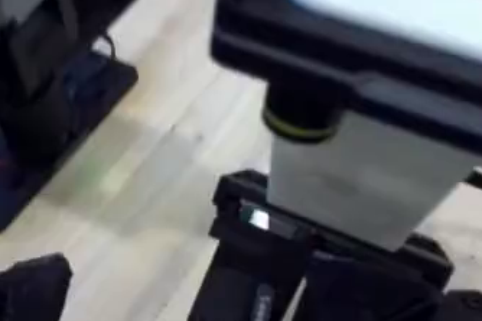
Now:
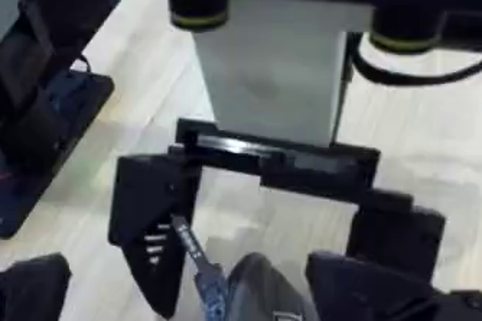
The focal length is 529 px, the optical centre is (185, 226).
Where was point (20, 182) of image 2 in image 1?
[18, 174]
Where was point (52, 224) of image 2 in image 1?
[49, 225]
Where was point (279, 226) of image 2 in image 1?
hidden
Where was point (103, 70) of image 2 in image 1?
[128, 56]
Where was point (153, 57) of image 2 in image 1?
[185, 51]
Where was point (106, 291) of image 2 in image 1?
[96, 316]
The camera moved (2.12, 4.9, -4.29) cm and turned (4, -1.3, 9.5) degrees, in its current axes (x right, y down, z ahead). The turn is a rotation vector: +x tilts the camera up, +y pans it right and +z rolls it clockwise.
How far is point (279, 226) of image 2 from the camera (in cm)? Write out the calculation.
In image 1: hidden, so can't triangulate
Depth ~ 41.7 cm
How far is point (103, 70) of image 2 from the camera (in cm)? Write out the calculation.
In image 1: (128, 56)
Lens distortion: small
Corrected for the turn = (128, 56) rotated by (-4, 1.3, -9.5) degrees = (117, 107)
Parallax in y = 107 - 70 = 37 px
Pixels from centre = 107 - 226 = -119 px
Depth = (focal length * move down - pixels from centre * move ahead) / parallax = (529 * 4.9 - (-119) * (-4.29)) / 37 = (2592.1 - 510.51) / 37 = 2081.59 / 37 = 56.3 cm
